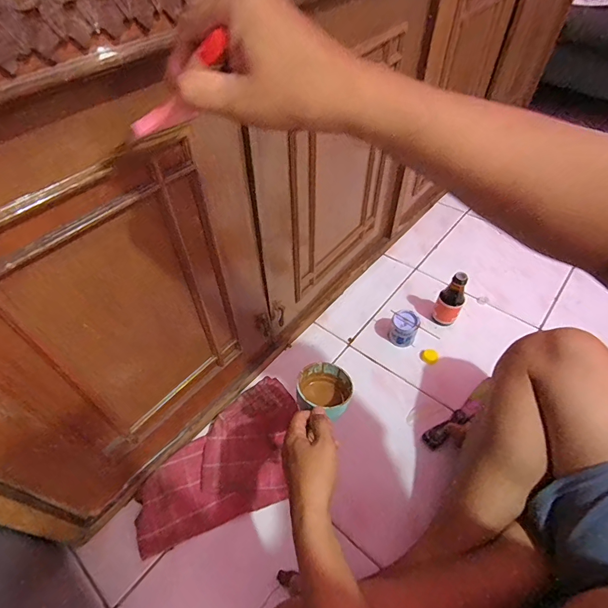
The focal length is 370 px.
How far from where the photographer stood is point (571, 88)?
1360 millimetres

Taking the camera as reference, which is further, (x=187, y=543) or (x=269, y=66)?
(x=187, y=543)

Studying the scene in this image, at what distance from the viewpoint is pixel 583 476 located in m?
0.514

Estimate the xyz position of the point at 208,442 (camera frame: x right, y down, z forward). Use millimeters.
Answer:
(-179, 260, 691)

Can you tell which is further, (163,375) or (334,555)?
(163,375)

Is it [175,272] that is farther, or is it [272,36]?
[175,272]

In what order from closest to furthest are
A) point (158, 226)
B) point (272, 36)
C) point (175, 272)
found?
point (272, 36), point (158, 226), point (175, 272)

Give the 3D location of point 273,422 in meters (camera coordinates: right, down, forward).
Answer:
(-0.061, 0.228, 0.719)

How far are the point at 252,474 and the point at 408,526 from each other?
0.895ft

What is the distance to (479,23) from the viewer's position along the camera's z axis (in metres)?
0.904

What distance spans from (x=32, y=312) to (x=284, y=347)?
515 mm

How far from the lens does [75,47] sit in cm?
26.1

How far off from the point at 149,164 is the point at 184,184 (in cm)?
5.2

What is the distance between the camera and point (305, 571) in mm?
379

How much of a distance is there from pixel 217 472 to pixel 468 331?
608 mm

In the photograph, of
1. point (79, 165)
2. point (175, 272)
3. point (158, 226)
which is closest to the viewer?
point (79, 165)

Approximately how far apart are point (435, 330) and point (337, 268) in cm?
26.9

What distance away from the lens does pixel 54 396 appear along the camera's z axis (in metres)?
0.419

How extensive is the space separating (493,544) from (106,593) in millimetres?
571

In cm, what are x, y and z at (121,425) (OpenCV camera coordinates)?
(-27.2, 18.1, 54.2)

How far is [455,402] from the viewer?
0.745 metres

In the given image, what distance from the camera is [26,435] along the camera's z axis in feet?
1.369

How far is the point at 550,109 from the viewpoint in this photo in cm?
150.6
